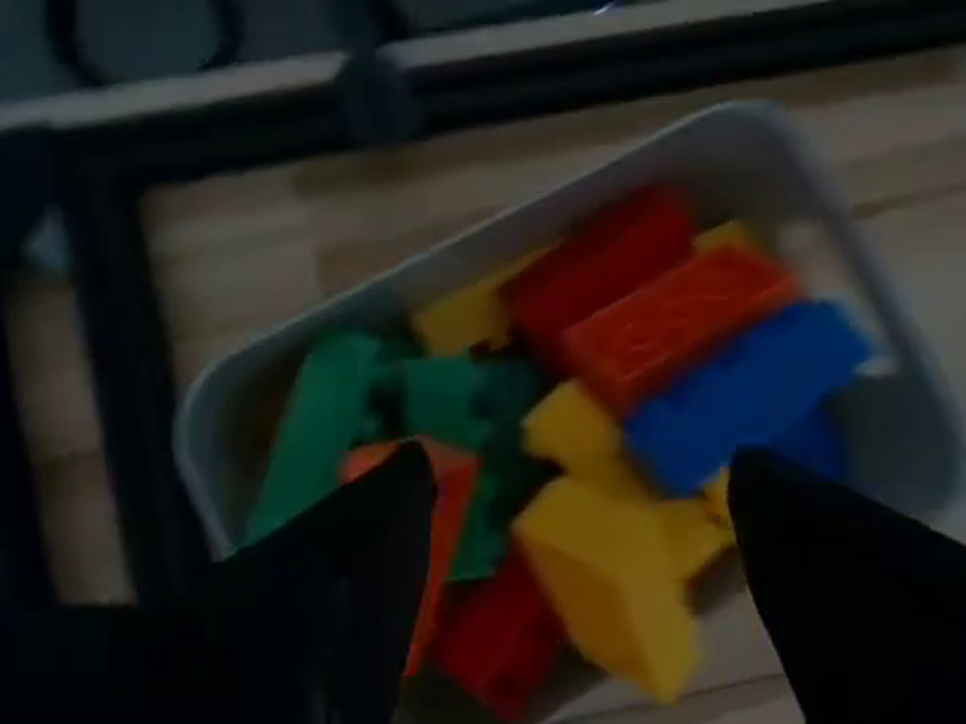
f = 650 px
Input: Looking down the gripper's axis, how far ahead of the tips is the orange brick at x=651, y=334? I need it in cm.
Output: 8.4 cm.
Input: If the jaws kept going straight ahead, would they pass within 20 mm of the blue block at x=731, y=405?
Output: No.
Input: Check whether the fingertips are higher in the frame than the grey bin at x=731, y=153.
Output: No.
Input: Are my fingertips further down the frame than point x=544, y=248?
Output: Yes.
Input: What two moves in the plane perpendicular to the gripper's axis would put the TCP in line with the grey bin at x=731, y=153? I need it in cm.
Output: 5.2 cm right; 4.9 cm up.
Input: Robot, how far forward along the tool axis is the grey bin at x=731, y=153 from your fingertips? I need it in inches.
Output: 4.6 in.
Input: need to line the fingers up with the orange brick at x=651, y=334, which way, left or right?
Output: Right.
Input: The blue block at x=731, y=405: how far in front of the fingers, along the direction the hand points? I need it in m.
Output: 0.046 m.
